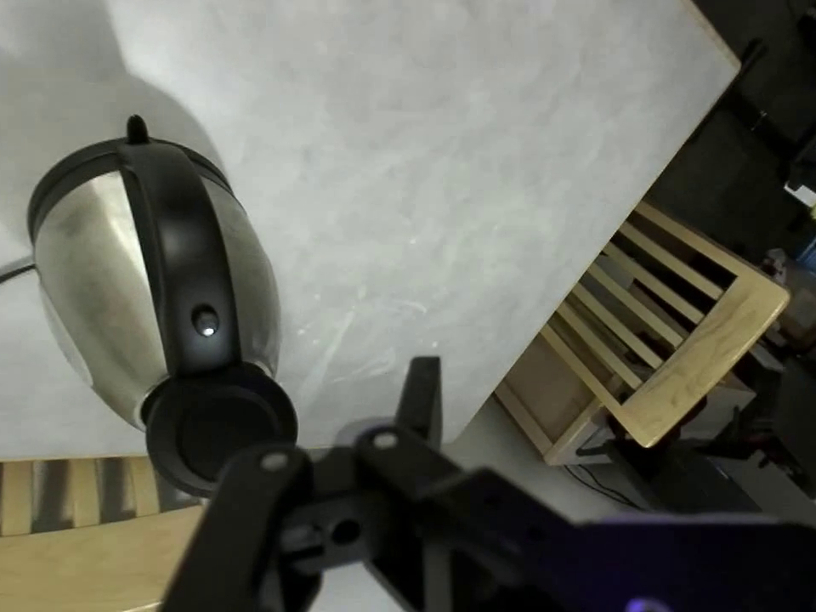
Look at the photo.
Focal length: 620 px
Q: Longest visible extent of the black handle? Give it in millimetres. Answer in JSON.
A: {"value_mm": 142}
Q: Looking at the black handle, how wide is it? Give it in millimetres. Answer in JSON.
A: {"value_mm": 42}
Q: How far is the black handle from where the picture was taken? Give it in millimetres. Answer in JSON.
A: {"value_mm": 337}
